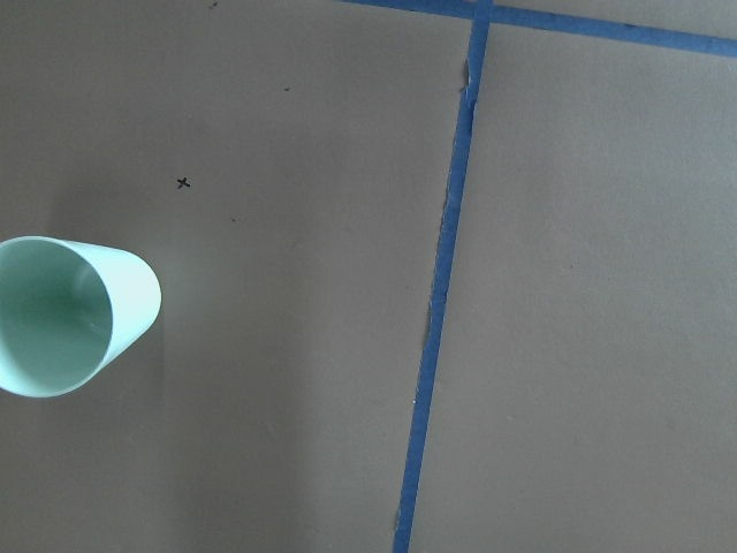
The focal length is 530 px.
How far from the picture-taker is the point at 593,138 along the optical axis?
0.321 m

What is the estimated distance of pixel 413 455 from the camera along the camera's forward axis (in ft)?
1.111

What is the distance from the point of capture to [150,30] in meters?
0.315

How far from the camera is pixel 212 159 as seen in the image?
0.321 meters

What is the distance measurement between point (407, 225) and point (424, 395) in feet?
0.353

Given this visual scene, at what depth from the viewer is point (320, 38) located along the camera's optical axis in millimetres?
315

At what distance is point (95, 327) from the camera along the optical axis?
326 millimetres

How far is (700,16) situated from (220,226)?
12.36 inches

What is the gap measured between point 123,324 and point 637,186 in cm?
30.1

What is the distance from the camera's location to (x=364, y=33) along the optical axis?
0.315 m

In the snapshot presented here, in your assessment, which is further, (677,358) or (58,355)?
(677,358)

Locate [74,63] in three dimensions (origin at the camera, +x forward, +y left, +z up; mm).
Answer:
(316, 176, 126)

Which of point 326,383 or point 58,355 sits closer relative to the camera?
point 58,355

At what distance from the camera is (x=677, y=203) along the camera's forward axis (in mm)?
325

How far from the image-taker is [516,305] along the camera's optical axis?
0.330m

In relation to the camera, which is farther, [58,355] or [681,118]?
[681,118]

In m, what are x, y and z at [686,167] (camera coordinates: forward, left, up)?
(0.323, -0.193, 0.065)

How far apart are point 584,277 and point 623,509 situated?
0.154m

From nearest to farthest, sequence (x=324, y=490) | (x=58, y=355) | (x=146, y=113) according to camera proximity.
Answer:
(x=58, y=355)
(x=146, y=113)
(x=324, y=490)

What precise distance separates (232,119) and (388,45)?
0.103 metres

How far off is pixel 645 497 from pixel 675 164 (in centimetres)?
21.1

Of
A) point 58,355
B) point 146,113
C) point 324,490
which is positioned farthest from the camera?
point 324,490

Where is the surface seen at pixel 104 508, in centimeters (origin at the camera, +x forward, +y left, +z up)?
(34.1, 17.1, -15.0)
